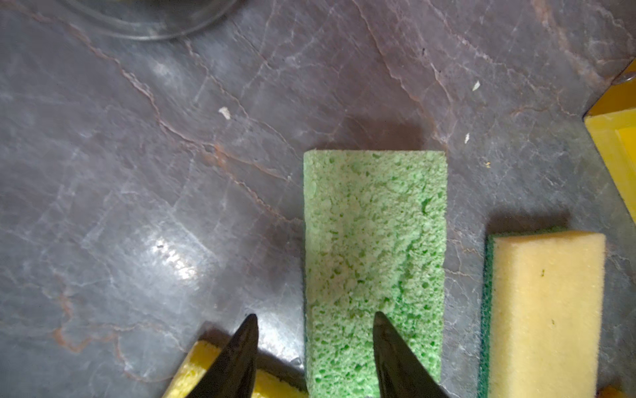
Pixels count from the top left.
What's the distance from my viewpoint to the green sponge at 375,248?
10.8 cm.
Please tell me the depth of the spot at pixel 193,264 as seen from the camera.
10.8 cm.
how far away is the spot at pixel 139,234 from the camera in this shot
10.3 cm.
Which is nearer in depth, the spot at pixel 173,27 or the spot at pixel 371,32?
The spot at pixel 173,27.
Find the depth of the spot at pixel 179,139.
10.3 cm.
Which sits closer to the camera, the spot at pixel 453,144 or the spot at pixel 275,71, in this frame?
The spot at pixel 275,71.
